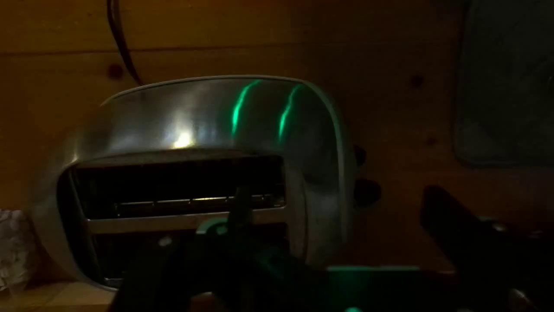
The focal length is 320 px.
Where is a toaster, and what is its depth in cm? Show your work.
Position in the image: (187, 139)
Endpoints: (32, 197), (354, 160)
Apparent size = sqrt((354 - 32)**2 + (197 - 160)**2) = 324 px
True size ~ 22.3 cm
Distance = focal length * true size / apparent size = 320 * 22.3 / 324 = 22.0 cm
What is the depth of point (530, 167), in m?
0.395
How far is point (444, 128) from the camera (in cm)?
38.0
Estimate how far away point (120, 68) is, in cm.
35.8
